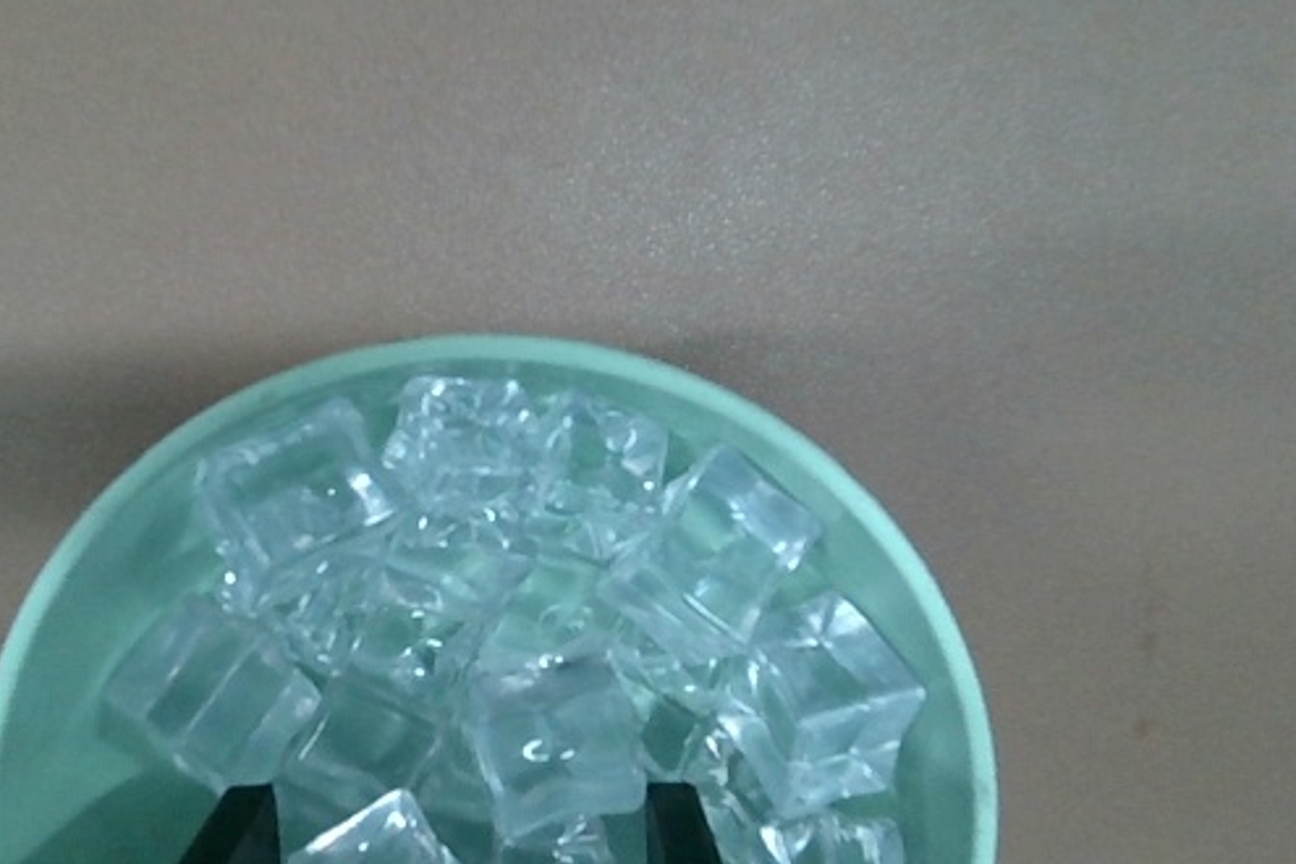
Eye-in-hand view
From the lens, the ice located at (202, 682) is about 158 millimeters away.
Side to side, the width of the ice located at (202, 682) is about 28 millimeters.
